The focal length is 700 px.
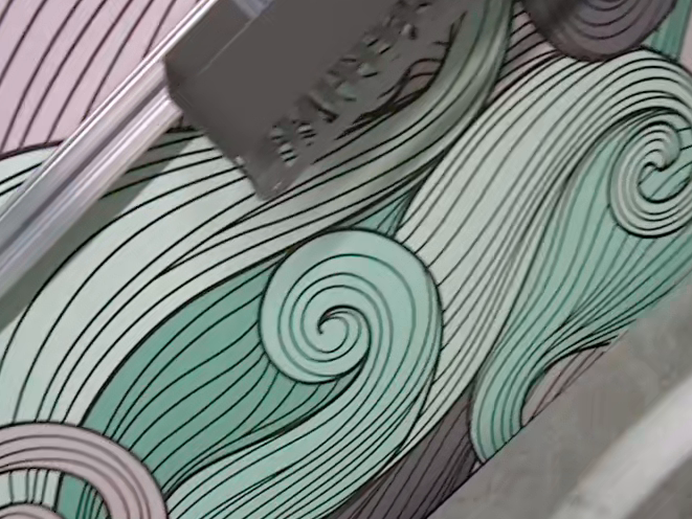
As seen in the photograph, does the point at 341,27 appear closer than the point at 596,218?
Yes

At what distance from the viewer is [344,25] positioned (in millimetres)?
349

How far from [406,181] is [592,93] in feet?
0.527

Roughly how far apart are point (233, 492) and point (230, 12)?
35.4cm

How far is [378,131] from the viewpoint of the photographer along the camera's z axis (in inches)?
21.21

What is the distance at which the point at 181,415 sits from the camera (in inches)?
22.75

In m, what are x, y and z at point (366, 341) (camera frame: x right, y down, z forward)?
(0.019, 0.066, 0.591)

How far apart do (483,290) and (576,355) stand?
11.6 centimetres

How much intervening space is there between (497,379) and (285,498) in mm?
215

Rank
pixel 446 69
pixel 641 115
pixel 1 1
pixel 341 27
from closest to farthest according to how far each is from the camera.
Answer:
1. pixel 341 27
2. pixel 1 1
3. pixel 446 69
4. pixel 641 115

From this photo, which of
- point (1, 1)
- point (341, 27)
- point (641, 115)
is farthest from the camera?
point (641, 115)

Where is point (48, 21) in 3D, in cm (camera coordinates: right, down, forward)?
(-16.6, -12.2, 47.6)

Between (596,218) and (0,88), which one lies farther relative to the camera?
(596,218)

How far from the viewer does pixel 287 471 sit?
61.2 cm

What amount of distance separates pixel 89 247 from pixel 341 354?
7.72 inches

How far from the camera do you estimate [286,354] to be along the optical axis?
22.79 inches

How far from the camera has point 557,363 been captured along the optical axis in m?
0.630

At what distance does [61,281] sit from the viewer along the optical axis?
527 mm

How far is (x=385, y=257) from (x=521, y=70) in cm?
16.6

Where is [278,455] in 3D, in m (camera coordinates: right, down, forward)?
(-0.056, 0.160, 0.605)

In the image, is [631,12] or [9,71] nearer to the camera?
[9,71]

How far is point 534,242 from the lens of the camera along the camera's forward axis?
23.26 inches

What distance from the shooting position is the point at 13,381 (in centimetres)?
54.1
